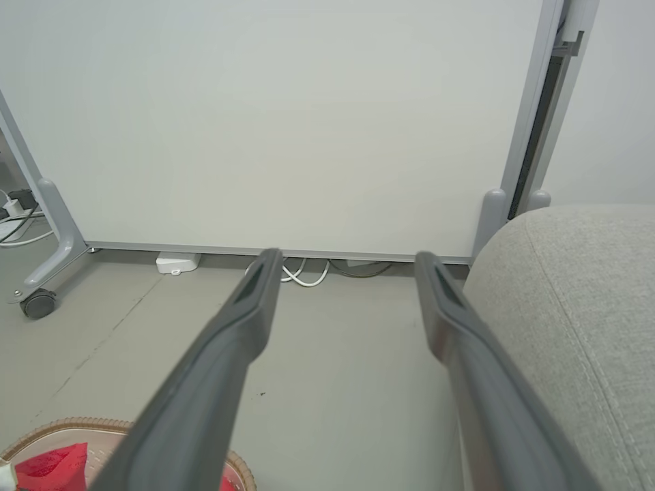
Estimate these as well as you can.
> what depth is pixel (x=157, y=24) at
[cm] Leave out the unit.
54.1
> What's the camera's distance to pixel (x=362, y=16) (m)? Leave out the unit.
0.487
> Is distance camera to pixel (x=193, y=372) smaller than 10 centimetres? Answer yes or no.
yes
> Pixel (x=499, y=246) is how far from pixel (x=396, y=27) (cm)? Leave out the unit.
36.5
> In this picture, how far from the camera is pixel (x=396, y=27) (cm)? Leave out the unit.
48.7
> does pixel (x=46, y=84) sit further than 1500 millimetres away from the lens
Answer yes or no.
no
